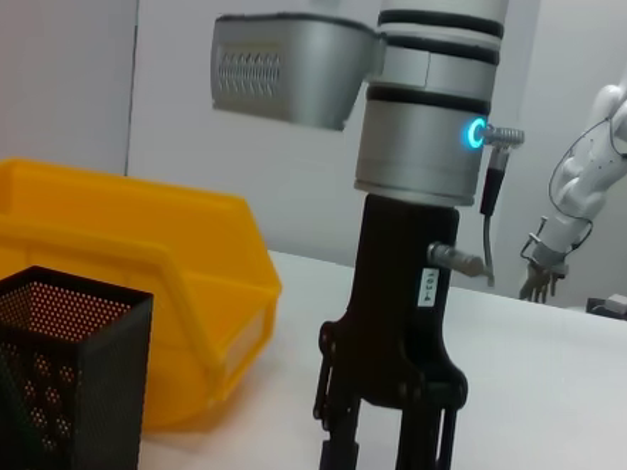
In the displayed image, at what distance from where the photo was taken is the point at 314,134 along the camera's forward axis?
88.4 cm

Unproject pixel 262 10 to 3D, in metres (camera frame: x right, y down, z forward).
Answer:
(-0.051, -0.227, 0.864)

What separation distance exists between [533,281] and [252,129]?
1321 millimetres

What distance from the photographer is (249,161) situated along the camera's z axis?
35.72 inches

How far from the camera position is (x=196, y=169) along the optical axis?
36.32 inches

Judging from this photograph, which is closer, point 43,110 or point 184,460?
point 184,460

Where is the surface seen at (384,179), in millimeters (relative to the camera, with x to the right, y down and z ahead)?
(29, -23, 359)

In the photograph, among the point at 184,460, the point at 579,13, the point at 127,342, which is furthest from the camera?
the point at 579,13

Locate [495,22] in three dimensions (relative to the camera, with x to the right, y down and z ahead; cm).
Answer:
(7.4, -8.7, 35.2)

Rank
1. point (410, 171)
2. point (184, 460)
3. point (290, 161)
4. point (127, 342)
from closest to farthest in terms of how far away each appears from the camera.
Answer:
point (410, 171)
point (127, 342)
point (184, 460)
point (290, 161)

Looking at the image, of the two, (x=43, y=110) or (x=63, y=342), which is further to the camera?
(x=43, y=110)

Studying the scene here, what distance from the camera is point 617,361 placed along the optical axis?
716 millimetres

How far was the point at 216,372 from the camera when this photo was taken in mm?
486

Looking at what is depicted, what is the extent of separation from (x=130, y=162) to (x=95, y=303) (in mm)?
521

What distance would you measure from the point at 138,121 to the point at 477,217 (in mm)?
371

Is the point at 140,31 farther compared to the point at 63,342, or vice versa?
the point at 140,31

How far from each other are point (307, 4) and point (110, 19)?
0.641 ft

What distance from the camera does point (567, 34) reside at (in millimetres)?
2401

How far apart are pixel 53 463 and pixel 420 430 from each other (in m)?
0.16

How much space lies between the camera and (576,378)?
0.68 m

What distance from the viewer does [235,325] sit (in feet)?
1.75

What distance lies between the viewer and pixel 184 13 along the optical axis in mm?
883

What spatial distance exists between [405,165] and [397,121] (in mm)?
18
